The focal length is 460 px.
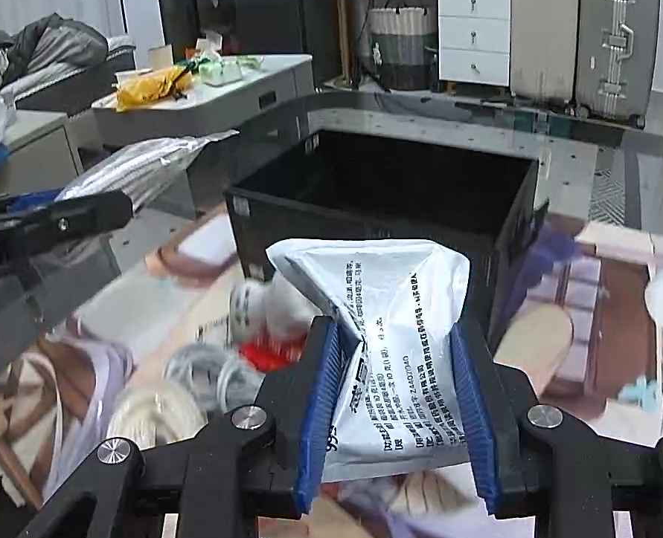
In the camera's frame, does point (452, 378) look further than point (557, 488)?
Yes

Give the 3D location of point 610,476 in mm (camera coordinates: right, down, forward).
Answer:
(46, 38, 63)

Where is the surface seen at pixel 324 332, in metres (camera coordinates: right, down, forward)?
(-0.002, 0.016, 0.111)

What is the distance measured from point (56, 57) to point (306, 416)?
2113 mm

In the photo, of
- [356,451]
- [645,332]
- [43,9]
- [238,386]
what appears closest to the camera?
[356,451]

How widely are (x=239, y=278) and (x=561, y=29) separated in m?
1.88

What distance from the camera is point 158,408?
21.0 centimetres

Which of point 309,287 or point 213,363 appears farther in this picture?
point 213,363

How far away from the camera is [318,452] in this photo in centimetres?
8.2

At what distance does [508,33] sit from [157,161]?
1.97 metres

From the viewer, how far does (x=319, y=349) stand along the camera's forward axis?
0.10m

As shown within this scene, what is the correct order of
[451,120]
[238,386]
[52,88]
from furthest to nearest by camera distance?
[52,88]
[451,120]
[238,386]

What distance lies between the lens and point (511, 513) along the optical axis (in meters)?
0.07

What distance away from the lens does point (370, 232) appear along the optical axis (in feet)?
0.78

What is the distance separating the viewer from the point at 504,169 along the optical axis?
0.29 metres

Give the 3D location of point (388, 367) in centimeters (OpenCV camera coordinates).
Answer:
(1.5, 2.7, 12.1)

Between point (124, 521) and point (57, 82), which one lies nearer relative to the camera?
point (124, 521)

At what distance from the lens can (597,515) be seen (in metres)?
0.05

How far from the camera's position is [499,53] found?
5.842 ft

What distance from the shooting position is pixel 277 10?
86.11 inches

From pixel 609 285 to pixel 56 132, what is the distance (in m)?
0.85

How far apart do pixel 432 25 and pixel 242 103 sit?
1.25 meters

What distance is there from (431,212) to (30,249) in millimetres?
279
